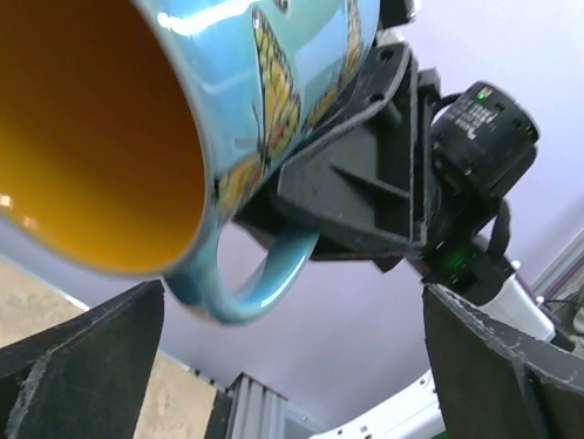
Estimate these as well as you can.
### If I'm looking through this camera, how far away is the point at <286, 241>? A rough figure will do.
17 centimeters.

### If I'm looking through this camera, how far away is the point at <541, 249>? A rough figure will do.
69 centimeters.

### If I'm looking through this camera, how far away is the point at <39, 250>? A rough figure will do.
73 centimeters.

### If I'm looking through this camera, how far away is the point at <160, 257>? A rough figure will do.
11 centimeters.

